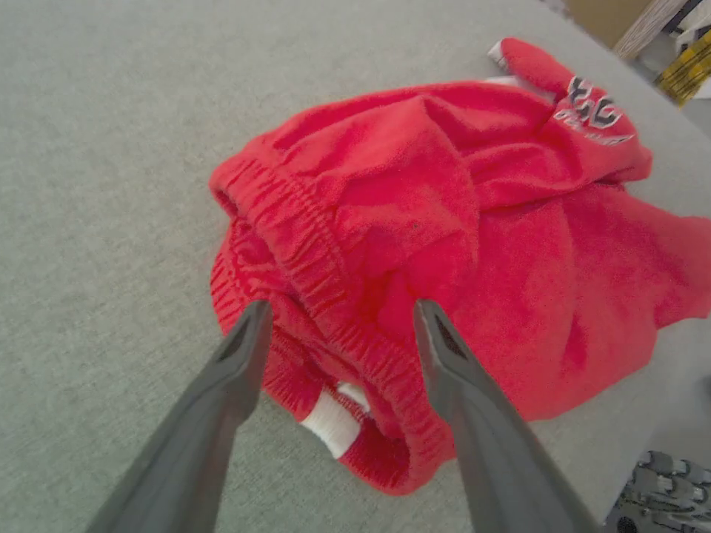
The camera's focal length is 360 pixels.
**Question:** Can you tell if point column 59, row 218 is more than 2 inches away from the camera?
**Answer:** Yes

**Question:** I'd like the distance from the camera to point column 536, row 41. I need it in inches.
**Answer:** Around 10.5 inches.

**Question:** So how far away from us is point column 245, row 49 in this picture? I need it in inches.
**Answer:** Close to 7.8 inches.

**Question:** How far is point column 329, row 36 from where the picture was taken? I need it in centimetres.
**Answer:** Point column 329, row 36 sits about 21.8 centimetres away.

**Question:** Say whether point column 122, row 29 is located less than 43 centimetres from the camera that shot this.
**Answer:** Yes

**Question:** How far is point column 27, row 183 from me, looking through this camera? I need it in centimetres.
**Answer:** Its depth is about 14.0 centimetres.

